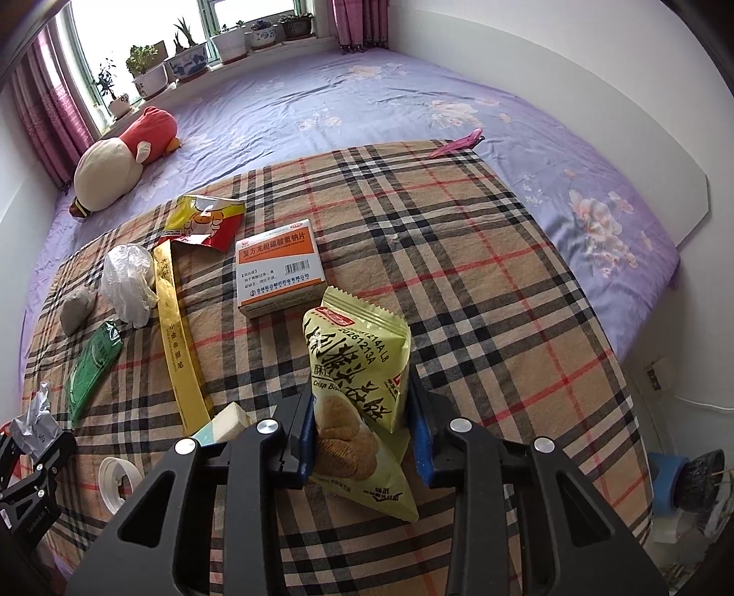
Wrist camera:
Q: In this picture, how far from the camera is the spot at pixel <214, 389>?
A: 13.1 centimetres.
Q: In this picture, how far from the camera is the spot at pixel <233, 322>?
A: 15.2 centimetres.
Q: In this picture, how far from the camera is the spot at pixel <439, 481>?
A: 6.5 centimetres.
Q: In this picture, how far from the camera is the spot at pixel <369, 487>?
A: 8.4 centimetres.
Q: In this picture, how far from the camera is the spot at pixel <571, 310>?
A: 14.0 centimetres.
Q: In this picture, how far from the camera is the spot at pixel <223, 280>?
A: 16.8 centimetres.
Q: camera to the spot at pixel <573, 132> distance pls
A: 66.2 centimetres.
